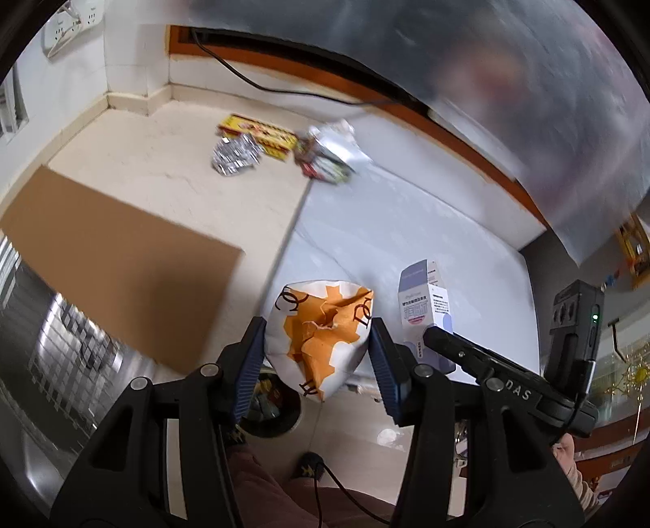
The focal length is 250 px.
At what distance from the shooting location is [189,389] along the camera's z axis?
0.201ft

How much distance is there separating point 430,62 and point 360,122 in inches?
7.70

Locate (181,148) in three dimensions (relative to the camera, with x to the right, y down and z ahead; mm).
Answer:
(-257, -201, 385)

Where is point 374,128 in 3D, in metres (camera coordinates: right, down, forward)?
(0.112, -0.255, 0.445)

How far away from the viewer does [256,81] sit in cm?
40.9

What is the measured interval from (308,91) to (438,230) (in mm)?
385

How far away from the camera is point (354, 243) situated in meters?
0.386

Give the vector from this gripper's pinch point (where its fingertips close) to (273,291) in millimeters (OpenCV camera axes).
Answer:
(-56, 9, 177)

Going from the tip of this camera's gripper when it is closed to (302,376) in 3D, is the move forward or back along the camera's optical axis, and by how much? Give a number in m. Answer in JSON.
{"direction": "back", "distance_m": 0.035}

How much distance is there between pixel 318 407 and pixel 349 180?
919mm

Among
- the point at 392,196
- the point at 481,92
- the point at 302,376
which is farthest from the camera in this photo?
the point at 392,196

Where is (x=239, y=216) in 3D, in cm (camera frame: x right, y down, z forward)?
(-11.5, -5.7, 34.7)

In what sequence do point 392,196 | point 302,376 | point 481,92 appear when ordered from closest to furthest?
1. point 302,376
2. point 481,92
3. point 392,196

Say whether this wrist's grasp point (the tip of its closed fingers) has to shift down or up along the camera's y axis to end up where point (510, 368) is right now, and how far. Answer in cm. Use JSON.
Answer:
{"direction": "down", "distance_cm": 3.6}

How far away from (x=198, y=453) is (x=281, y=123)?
0.557 meters

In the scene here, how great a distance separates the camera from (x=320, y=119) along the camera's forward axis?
1.505ft

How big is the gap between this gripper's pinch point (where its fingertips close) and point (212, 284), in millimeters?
200

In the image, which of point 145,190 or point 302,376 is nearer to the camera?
point 302,376

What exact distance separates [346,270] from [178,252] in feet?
0.768

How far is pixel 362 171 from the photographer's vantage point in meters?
0.493

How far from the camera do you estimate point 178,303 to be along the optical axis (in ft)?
0.847

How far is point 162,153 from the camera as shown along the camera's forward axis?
0.368m

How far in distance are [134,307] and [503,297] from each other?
68.2cm

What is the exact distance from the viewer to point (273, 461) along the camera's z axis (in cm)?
74.2

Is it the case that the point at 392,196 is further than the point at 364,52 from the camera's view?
Yes

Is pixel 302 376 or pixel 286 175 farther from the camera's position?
pixel 286 175

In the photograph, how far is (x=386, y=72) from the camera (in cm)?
31.2
